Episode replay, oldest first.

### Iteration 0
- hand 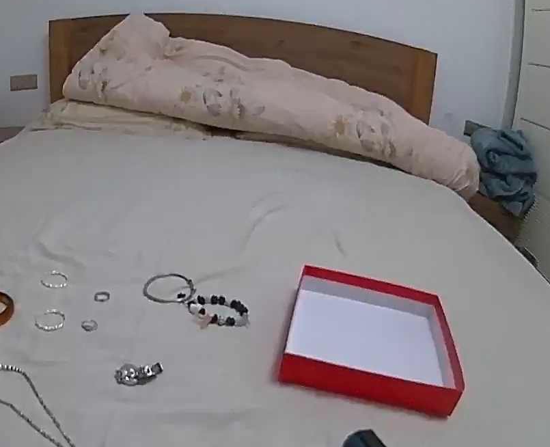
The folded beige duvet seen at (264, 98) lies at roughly 149cm from the camera.
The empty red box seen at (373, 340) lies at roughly 50cm from the camera.
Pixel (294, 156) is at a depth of 141cm.

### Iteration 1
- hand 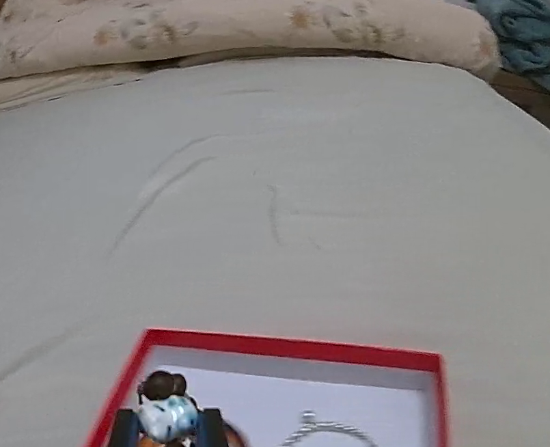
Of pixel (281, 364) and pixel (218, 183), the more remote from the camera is pixel (218, 183).

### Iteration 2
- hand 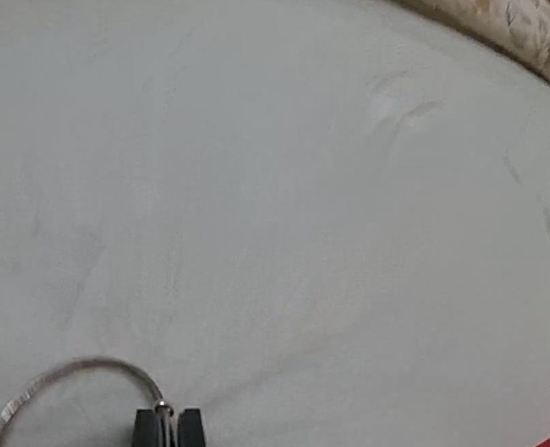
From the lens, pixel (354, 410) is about 15cm away.
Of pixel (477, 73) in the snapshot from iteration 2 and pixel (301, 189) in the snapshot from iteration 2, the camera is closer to pixel (301, 189) in the snapshot from iteration 2.
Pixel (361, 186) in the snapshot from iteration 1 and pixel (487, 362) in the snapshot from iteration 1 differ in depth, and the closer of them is pixel (487, 362) in the snapshot from iteration 1.
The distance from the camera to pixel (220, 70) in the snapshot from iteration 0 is 164cm.
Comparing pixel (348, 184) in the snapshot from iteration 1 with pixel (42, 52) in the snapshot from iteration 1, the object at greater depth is pixel (42, 52) in the snapshot from iteration 1.
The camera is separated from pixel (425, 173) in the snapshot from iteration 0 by 149cm.
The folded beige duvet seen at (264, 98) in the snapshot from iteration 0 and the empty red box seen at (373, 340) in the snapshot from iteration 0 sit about 116cm from each other.
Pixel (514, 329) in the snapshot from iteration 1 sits 31cm from the camera.
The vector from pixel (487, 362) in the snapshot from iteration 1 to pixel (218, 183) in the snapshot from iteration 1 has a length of 37cm.
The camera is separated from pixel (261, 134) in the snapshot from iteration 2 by 28cm.
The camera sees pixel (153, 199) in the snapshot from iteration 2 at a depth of 21cm.
